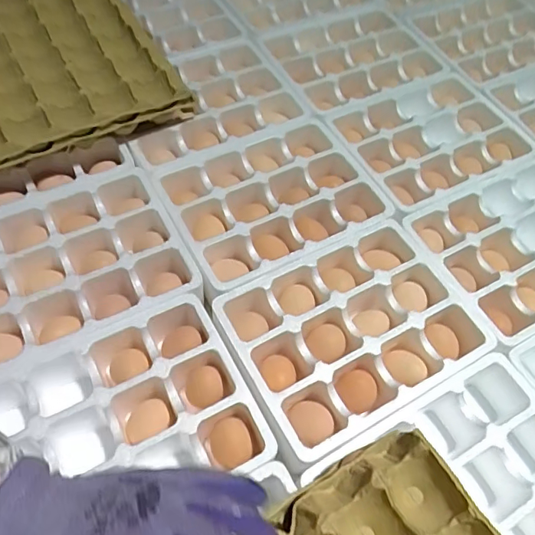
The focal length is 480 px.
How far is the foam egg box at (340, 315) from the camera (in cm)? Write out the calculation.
Endpoints: (258, 400), (451, 278)
Real size ≈ 24.6 cm
Apparent size = √((451 - 258)² + (400 - 278)²) = 228 px
Depth = focal length · real size / apparent size = 480 · 24.6 / 228 = 51.8 cm
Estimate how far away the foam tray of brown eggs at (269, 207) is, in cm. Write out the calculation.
Endpoints: (186, 243), (353, 162)
Real size ≈ 23.1 cm
Apparent size = √((353 - 186)² + (243 - 162)²) = 186 px
Depth = focal length · real size / apparent size = 480 · 23.1 / 186 = 59.6 cm
